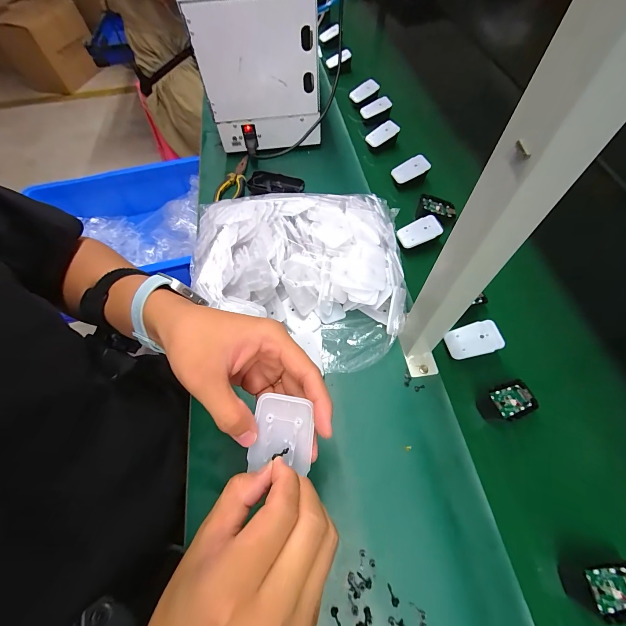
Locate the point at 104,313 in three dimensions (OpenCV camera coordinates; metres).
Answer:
(-0.201, 0.000, 0.290)

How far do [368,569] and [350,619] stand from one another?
45 millimetres

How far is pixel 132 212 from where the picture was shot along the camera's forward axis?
0.93m

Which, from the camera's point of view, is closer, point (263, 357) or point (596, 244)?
point (263, 357)

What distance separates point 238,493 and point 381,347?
29.4 centimetres

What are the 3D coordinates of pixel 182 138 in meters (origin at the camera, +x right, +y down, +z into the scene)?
(-0.612, -0.821, 1.415)

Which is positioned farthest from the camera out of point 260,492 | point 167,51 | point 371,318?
point 167,51

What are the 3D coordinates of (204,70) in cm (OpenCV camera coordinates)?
(-19.8, -44.4, 55.2)

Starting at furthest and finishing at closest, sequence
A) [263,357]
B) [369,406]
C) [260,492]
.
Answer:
[369,406], [263,357], [260,492]

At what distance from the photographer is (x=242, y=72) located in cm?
56.0

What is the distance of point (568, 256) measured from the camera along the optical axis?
635 millimetres

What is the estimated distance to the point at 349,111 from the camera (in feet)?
2.55

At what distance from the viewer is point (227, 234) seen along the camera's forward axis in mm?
468

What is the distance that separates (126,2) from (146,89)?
26.7cm

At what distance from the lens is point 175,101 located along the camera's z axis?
128.2 cm

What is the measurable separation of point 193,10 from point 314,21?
192 mm

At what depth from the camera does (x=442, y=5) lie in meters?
1.15

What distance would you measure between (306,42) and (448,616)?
814 mm

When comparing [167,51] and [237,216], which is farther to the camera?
[167,51]

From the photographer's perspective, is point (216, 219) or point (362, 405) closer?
point (362, 405)

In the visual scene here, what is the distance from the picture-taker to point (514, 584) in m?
0.32

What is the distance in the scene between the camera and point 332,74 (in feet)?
2.81

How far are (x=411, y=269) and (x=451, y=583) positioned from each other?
1.365 feet
